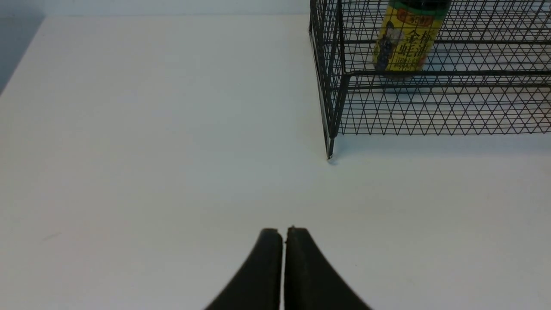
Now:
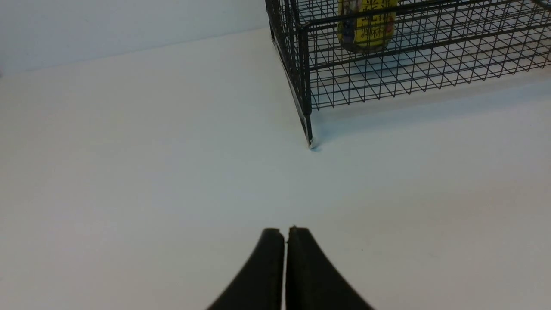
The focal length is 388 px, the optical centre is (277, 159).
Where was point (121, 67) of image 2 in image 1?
[161, 32]
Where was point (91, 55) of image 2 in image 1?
[133, 12]
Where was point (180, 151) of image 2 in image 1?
[213, 139]
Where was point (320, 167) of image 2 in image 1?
[333, 180]
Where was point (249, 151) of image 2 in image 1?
[274, 152]
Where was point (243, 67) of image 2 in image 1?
[278, 57]
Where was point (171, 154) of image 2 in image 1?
[206, 140]
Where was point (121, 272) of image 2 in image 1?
[159, 246]
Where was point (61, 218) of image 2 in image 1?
[108, 186]
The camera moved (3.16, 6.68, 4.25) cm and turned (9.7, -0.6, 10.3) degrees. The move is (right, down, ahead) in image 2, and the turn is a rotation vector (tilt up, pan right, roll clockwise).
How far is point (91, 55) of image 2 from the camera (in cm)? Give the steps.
Match in image 1: (133, 12)
Lens distortion: small
Without the rotation = (133, 12) rotated by (-9.7, 0.6, -10.3) degrees = (126, 109)
Shift in y = 109 − 55 = 54 px
Pixels from centre = 109 − 159 = -50 px
Depth = (focal length × move down − pixels from centre × move ahead) / shift = (388 × 6.68 − (-50) × 4.25) / 54 = (2591.84 − (-212.5)) / 54 = 2804.34 / 54 = 51.9 cm
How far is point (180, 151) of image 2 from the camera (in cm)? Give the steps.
Match in image 1: (213, 139)
Lens distortion: small
Without the rotation = (213, 139) rotated by (-9.7, 0.6, -10.3) degrees = (220, 216)
Shift in y = 216 − 151 = 65 px
Pixels from centre = 216 − 159 = 57 px
Depth = (focal length × move down − pixels from centre × move ahead) / shift = (388 × 6.68 − 57 × 4.25) / 65 = (2591.84 − 242.25) / 65 = 2349.59 / 65 = 36.1 cm
